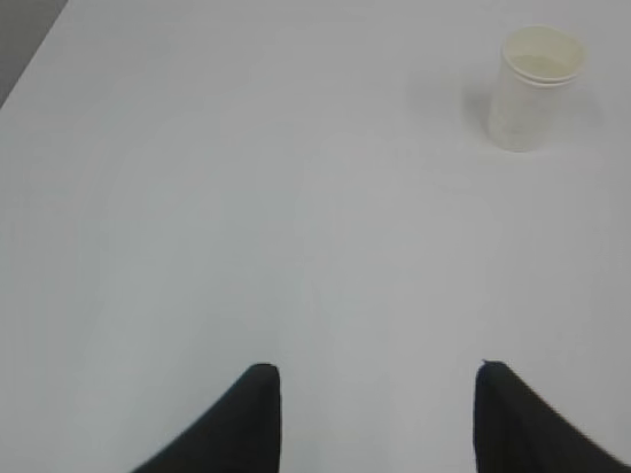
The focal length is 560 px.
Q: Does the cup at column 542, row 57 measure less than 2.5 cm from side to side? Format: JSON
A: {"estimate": false}
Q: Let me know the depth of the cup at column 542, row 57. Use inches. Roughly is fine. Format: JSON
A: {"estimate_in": 17}
